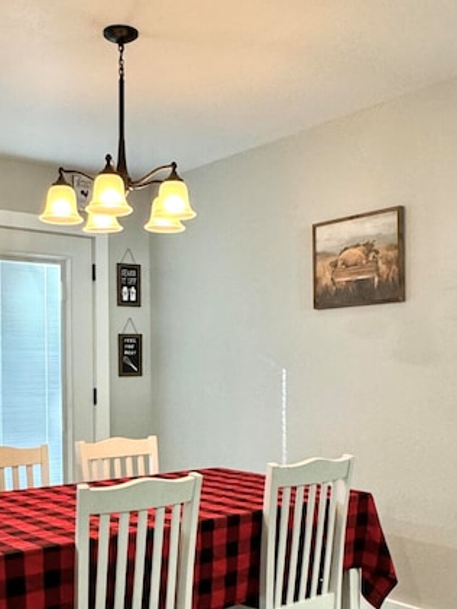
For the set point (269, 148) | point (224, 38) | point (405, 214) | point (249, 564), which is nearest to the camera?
point (249, 564)

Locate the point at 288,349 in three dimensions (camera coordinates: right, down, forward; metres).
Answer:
(0.32, 0.25, 4.00)

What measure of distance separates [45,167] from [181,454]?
6.54 feet

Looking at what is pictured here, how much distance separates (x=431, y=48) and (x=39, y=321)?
263cm

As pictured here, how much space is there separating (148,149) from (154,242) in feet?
2.80

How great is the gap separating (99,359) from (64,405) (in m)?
0.38

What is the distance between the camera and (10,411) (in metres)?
4.25

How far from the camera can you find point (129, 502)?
6.25 feet

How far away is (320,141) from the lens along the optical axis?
3.92 m

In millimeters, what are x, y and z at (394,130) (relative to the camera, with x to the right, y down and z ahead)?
(764, -796, 3567)

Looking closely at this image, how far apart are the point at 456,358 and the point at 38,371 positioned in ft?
8.03

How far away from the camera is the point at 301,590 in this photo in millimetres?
2422

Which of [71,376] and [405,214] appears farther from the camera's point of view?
[71,376]

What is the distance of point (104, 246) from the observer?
15.6 ft

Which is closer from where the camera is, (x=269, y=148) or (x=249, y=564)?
(x=249, y=564)

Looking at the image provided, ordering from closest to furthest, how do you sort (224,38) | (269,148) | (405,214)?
(224,38) < (405,214) < (269,148)

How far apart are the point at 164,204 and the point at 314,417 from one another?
1629mm

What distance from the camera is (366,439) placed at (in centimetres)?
357

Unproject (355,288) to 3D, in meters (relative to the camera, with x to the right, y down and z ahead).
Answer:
(0.62, -0.07, 3.67)

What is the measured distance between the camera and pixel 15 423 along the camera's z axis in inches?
168

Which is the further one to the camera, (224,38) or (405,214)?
(405,214)

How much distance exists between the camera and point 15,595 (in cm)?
180

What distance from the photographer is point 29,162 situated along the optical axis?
4472 mm
